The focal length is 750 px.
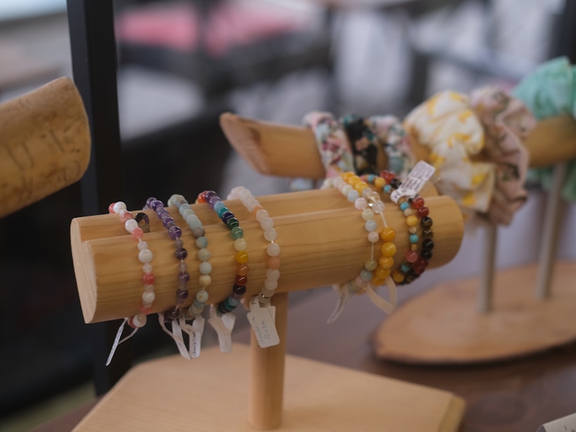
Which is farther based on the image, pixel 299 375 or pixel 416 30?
pixel 416 30

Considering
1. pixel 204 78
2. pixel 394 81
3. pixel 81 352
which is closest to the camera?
pixel 81 352

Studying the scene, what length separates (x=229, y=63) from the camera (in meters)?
2.50

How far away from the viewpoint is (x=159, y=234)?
48cm

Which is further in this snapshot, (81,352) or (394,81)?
(394,81)

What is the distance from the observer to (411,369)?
78cm

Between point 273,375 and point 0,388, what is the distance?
0.74 meters

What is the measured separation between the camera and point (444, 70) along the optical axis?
3.01 m

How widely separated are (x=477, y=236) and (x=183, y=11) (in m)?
1.88

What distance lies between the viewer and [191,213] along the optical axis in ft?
1.63

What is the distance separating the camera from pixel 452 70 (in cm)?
300

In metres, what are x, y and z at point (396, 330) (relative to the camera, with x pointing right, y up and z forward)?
(0.12, -0.13, 0.83)

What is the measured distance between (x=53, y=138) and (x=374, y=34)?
3.04 m

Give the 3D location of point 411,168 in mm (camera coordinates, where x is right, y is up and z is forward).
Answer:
(108, 42, 650)

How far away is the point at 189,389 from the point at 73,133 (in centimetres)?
30

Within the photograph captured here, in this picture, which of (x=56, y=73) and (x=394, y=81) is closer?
(x=56, y=73)

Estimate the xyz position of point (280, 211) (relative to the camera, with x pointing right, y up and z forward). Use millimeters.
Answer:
(-6, 3, 549)

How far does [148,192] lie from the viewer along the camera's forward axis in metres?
1.37

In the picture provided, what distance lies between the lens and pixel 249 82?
99.1 inches

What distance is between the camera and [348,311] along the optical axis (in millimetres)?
892

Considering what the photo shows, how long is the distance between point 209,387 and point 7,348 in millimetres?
663

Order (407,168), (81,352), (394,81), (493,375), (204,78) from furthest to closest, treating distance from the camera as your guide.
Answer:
1. (394,81)
2. (204,78)
3. (81,352)
4. (493,375)
5. (407,168)

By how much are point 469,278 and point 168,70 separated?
1.72 meters
